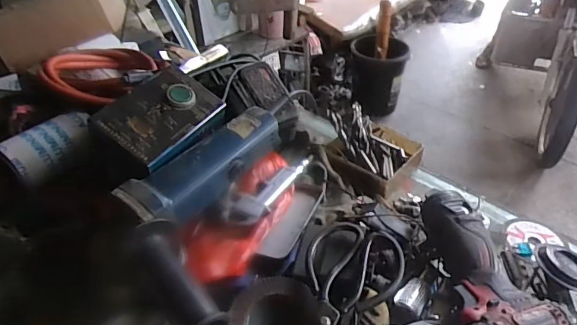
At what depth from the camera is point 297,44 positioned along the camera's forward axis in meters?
2.111

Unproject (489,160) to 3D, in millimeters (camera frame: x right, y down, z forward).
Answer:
(965, -10, 2086)

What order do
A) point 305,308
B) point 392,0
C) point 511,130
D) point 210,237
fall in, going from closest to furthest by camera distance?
point 305,308 → point 210,237 → point 511,130 → point 392,0

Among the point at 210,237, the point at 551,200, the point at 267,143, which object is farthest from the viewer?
the point at 551,200

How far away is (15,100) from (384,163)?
540 mm

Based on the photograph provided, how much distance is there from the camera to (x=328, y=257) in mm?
467

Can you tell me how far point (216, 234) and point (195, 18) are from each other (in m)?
1.555

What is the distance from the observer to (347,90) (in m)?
2.478

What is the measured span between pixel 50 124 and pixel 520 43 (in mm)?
2269

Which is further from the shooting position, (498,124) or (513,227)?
(498,124)

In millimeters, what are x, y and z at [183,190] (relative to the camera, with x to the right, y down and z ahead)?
(-113, 30, 471)

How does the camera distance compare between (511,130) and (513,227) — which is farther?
(511,130)

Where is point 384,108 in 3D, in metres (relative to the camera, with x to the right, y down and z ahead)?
(0.510, -0.290, 2.332)

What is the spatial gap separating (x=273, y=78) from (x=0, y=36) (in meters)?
0.584

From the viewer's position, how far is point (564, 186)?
190.1 cm

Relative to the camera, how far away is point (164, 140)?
500 mm

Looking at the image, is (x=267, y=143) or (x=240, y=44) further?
(x=240, y=44)

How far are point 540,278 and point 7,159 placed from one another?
65.7 centimetres

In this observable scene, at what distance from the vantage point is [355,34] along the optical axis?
2.363 metres

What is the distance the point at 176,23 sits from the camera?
3.711 feet

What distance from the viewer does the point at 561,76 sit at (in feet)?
6.441

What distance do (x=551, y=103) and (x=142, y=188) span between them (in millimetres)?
2085

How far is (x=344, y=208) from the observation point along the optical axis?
553 mm
